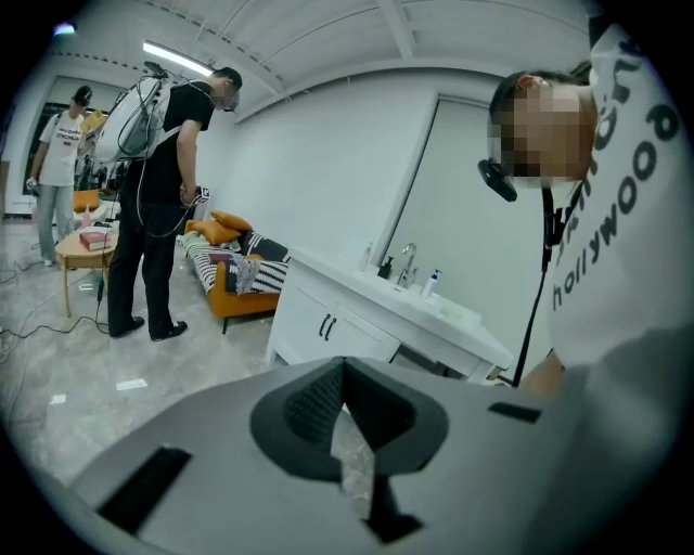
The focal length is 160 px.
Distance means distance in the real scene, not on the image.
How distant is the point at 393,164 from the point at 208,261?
1.641 m

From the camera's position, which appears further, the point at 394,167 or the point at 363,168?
the point at 363,168

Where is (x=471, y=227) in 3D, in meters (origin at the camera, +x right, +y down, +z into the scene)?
(0.860, -0.337, 0.932)

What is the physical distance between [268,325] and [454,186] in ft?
6.118

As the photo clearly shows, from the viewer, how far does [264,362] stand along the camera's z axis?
96.3 cm

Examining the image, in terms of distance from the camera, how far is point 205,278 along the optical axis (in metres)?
1.010

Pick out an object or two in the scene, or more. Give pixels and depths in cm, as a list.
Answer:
- orange sofa [249,305]: 112.3 cm

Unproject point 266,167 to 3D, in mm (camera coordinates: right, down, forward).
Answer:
(-1017, -1412, 1771)

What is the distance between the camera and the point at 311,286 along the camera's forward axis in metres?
0.767

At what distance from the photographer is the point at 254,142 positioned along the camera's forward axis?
2007mm

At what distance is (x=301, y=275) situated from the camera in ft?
2.605

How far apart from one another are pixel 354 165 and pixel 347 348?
4.294ft

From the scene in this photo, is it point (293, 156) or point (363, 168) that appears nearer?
point (363, 168)

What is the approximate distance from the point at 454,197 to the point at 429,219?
246 mm

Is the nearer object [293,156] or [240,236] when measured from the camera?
[293,156]

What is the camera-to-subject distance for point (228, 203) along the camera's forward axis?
229.9 centimetres

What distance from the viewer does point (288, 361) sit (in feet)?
2.850

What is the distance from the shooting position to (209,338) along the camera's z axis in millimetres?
918
